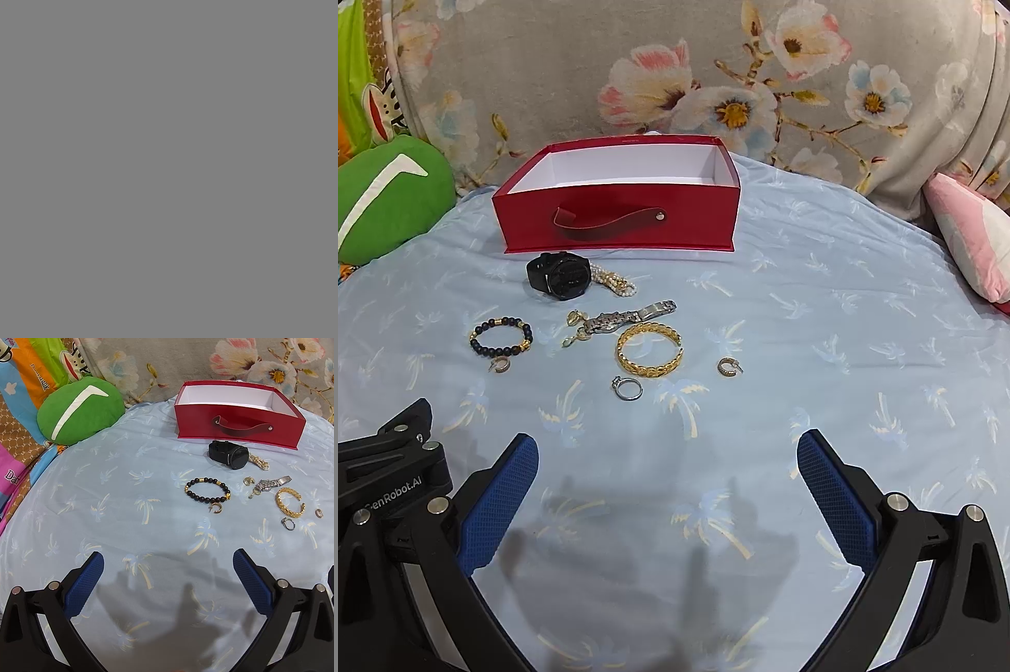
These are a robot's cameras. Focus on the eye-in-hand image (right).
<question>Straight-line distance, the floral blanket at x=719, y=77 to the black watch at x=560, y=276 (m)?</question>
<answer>I'd say 0.484 meters.</answer>
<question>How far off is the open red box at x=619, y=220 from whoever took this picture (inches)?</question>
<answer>Maybe 14.1 inches.</answer>
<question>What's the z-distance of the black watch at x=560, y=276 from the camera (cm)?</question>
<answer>Looks like 30.9 centimeters.</answer>
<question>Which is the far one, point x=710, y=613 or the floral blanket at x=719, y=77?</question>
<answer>The farther one is the floral blanket at x=719, y=77.</answer>
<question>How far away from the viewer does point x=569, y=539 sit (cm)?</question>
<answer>It's about 15.7 centimeters away.</answer>
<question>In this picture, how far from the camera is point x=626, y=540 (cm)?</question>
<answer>About 16.0 centimeters from the camera.</answer>
